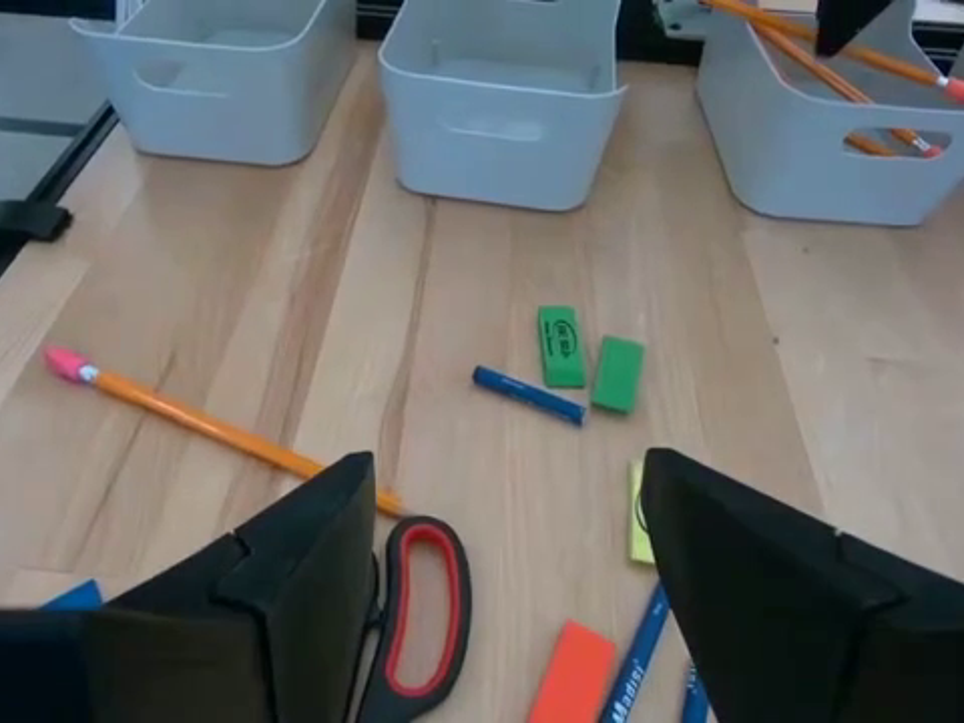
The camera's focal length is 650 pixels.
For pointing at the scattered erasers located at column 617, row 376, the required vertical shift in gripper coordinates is down.
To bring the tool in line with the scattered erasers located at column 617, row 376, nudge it right.
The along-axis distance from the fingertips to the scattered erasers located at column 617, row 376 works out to 19.9 cm.
